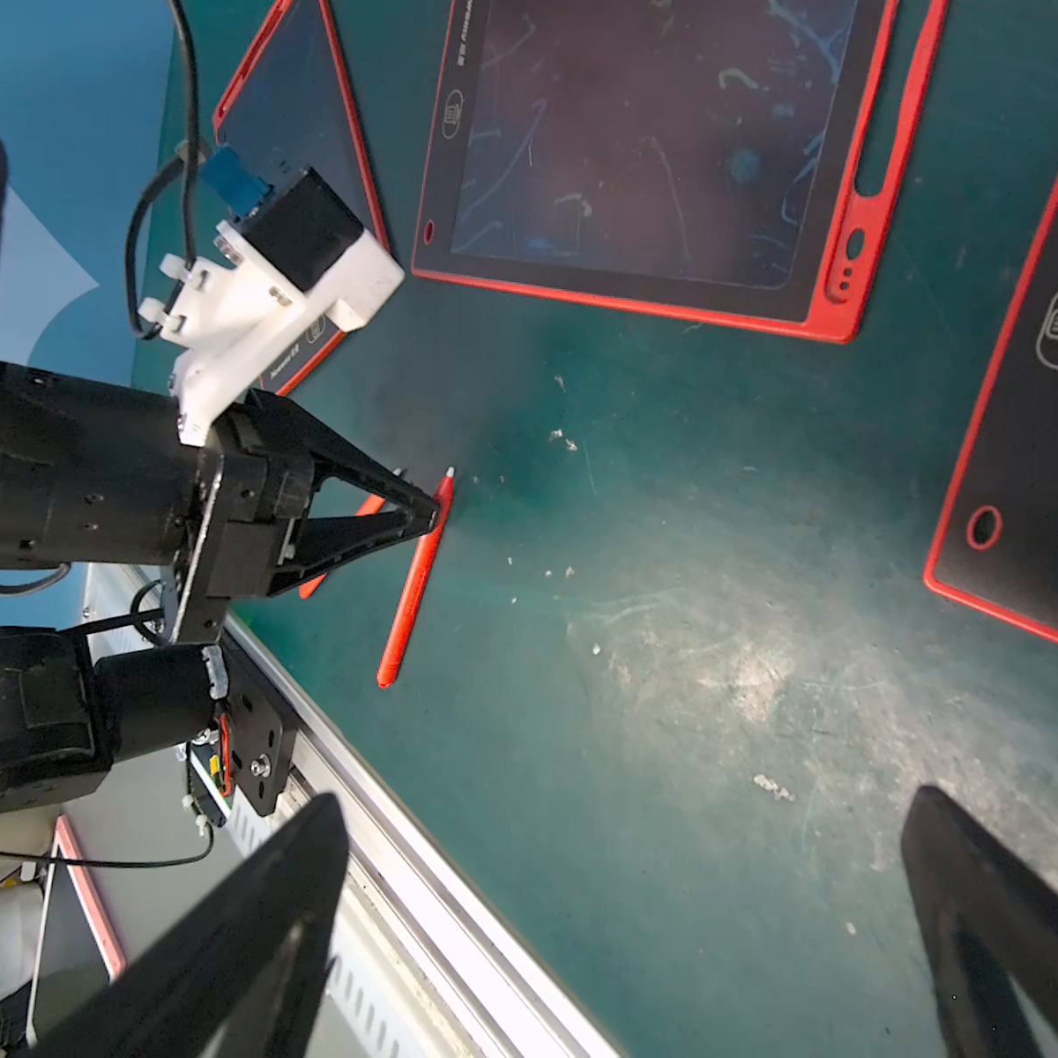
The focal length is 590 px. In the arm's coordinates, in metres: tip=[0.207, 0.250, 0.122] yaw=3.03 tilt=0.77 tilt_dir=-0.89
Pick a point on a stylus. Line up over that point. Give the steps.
Stylus: pixel (410, 597)
Spot straight below the gripper: (833, 689)
Error right in the picture ≈ -0.208 m
Error up in the picture ≈ 0.015 m
Picture right, in the arm's axes = (cos(yaw), sin(yaw)) = (cos(3.03), sin(3.03)) = (-0.994, 0.111)
Picture up, in the arm's axes = (-sin(yaw), cos(yaw)) = (-0.111, -0.994)
Move = error right × picture right + error up × picture up = -0.208 × (-0.994, 0.111) + 0.015 × (-0.111, -0.994) = (0.205, -0.038) m
New position = tip + move = (0.207, 0.250) + (0.205, -0.038) = (0.412, 0.212) m
Length of the move = √(0.205² + (-0.038)²) = 0.208 m
Lined up before moving (within 0.02 m)? 0.208 ≥ 0.02, so no
